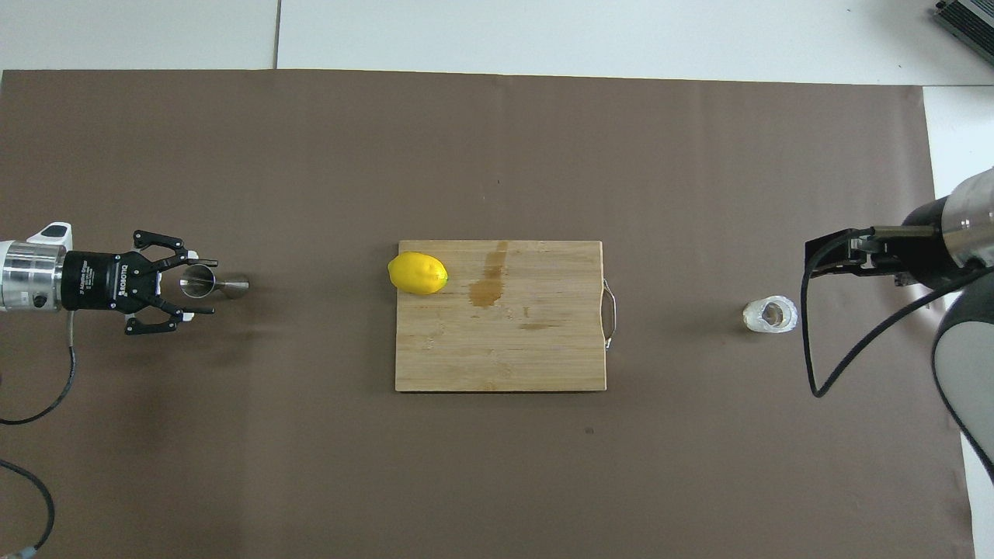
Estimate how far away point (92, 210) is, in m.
0.892
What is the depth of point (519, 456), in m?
0.846
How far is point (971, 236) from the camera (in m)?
0.362
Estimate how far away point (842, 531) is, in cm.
82.6
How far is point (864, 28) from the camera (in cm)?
95.5
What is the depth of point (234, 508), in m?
0.816
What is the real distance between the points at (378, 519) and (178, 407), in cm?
36.3
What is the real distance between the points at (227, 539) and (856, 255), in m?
0.906
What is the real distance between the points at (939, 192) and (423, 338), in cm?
90.5
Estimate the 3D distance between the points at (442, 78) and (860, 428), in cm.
90.3
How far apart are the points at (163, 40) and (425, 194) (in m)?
0.545
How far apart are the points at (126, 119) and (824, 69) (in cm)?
122.5
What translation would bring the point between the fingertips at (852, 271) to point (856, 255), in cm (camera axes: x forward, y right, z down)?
-10.0, -6.3, -1.2
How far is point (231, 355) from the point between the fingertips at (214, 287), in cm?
13.7
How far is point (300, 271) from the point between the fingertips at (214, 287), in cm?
14.1
